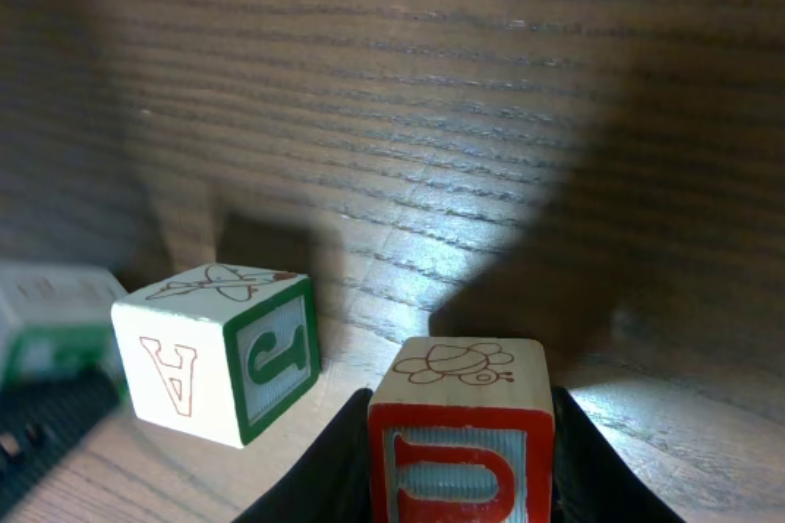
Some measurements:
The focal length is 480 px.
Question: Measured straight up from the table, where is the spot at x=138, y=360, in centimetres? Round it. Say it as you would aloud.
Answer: Three centimetres.

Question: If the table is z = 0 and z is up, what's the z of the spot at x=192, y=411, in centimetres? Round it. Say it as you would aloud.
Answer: Three centimetres.

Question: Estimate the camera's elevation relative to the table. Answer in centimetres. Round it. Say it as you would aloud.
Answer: Nine centimetres.

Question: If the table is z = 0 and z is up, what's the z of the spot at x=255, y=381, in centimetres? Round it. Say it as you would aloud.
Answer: Two centimetres.

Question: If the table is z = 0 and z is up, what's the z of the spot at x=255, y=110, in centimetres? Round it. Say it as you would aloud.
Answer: Zero centimetres.

